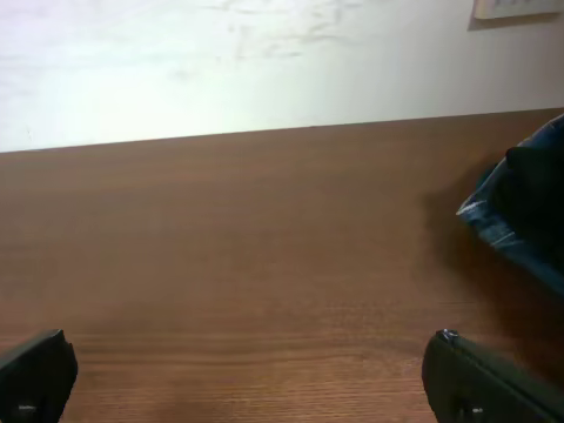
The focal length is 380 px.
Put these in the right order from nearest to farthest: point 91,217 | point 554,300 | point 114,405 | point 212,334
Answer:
1. point 114,405
2. point 212,334
3. point 554,300
4. point 91,217

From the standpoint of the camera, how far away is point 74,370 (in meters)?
0.09

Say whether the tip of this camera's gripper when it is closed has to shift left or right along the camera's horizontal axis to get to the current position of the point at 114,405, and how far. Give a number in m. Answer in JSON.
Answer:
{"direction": "left", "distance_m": 0.104}

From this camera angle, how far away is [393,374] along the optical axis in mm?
267

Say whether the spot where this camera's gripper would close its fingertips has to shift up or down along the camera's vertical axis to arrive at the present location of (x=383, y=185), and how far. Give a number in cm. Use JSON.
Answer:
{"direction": "up", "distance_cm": 6.6}

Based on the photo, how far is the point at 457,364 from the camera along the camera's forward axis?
0.278 feet

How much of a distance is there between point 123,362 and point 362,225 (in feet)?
0.85

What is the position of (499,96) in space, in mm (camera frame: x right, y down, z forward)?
(338, -179, 622)

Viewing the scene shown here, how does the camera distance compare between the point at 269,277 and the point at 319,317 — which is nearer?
the point at 319,317

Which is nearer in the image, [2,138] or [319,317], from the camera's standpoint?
[319,317]

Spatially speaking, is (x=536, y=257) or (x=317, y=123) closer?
(x=536, y=257)

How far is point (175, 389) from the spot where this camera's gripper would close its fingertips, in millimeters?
195

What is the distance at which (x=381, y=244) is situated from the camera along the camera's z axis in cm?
37.6

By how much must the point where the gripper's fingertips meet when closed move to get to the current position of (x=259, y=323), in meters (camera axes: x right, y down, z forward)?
(-0.010, 0.054, 0.207)

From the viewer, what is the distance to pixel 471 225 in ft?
1.14

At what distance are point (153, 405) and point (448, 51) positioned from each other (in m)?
0.59

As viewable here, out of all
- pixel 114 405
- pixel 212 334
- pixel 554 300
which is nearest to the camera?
pixel 114 405

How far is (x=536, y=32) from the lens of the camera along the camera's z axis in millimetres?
572

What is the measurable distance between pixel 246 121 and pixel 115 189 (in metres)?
0.23

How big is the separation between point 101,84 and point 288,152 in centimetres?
30.1

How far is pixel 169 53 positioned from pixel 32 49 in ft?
0.65

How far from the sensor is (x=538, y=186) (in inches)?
13.40

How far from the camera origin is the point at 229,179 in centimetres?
48.8

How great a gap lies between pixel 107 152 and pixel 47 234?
0.20 metres

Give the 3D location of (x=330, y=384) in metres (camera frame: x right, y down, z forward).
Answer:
(0.032, 0.117, 0.260)

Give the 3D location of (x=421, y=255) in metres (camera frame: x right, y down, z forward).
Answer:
(0.127, 0.040, 0.363)

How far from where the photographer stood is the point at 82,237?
397 mm
